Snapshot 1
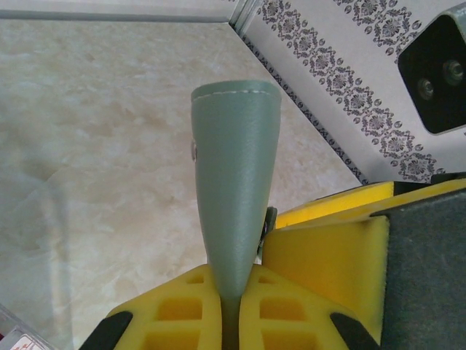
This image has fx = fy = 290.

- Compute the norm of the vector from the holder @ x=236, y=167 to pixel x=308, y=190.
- 454 millimetres
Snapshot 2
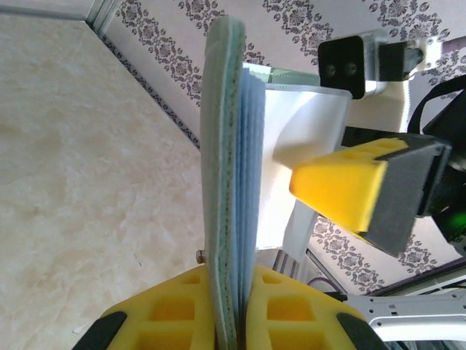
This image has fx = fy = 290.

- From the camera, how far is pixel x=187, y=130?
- 767 millimetres
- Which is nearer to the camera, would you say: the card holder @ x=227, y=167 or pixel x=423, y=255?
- The card holder @ x=227, y=167
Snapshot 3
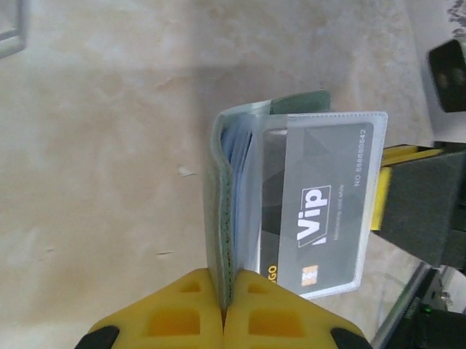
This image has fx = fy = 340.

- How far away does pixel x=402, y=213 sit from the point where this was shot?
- 169 millimetres
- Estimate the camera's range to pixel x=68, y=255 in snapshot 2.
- 356 millimetres
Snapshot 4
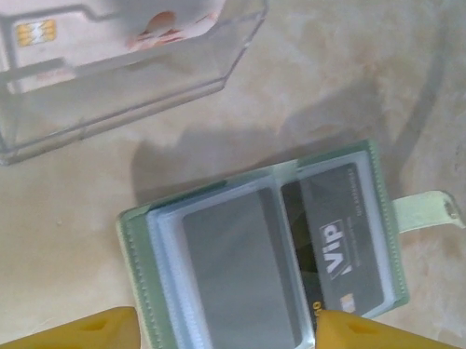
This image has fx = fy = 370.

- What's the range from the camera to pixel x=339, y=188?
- 206 millimetres
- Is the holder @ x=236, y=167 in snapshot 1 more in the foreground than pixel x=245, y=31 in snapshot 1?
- Yes
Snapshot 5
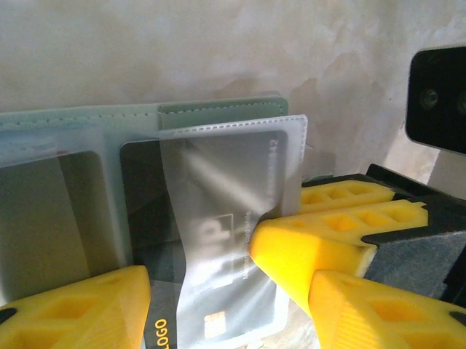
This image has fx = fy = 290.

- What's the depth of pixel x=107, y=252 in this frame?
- 80 millimetres
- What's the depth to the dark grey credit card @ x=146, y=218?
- 84 millimetres
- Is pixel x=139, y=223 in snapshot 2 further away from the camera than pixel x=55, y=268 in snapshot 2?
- Yes
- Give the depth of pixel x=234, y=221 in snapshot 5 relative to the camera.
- 101 millimetres
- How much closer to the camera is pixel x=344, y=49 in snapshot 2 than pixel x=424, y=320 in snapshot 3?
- 175 millimetres
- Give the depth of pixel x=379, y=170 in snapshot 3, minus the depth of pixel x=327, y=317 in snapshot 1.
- 96 millimetres
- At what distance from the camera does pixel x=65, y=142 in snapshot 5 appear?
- 68 millimetres
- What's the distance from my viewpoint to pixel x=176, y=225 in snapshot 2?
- 506 millimetres
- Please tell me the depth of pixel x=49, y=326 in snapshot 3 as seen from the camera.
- 122 millimetres
